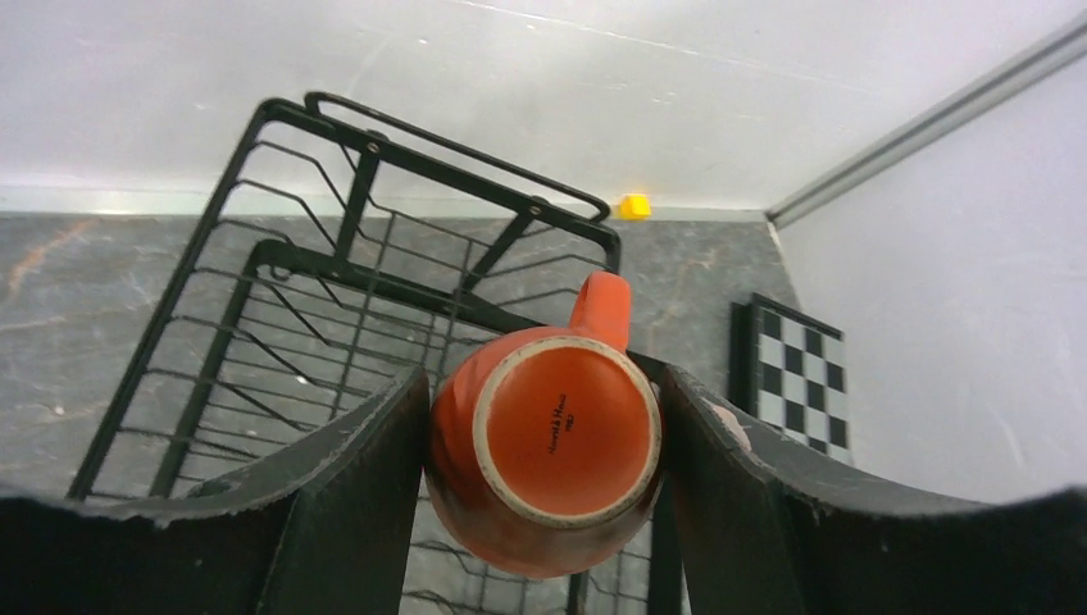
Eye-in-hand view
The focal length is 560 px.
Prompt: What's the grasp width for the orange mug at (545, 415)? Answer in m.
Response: About 0.055 m

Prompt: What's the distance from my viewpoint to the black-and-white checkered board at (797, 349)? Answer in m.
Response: About 0.680 m

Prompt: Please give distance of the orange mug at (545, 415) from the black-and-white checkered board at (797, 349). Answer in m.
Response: About 0.639 m

